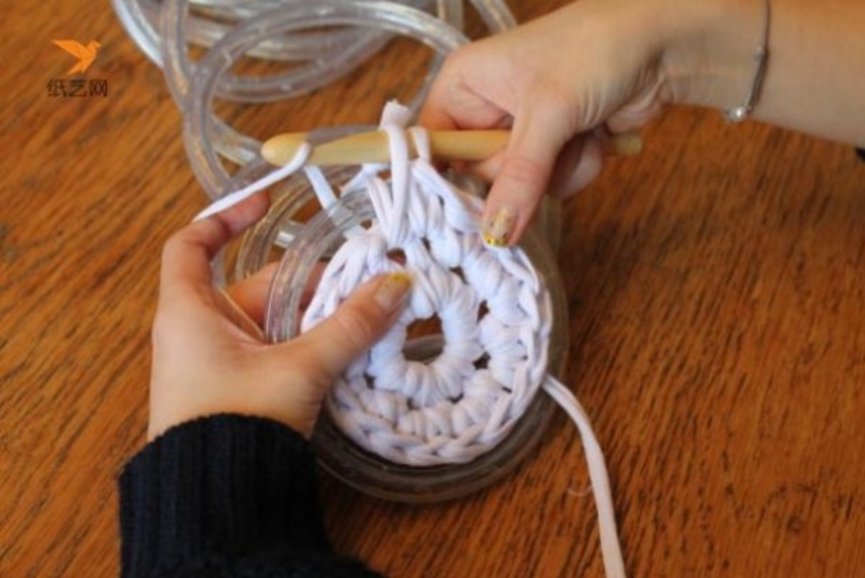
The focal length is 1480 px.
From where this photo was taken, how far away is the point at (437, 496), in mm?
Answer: 598 millimeters
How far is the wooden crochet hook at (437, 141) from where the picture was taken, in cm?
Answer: 60.5 centimeters
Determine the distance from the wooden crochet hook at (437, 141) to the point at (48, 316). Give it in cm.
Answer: 19.0 centimeters
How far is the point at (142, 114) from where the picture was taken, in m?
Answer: 0.723 meters
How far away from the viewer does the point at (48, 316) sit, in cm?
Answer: 64.9 centimeters
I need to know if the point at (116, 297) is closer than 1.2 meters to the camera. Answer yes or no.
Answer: Yes
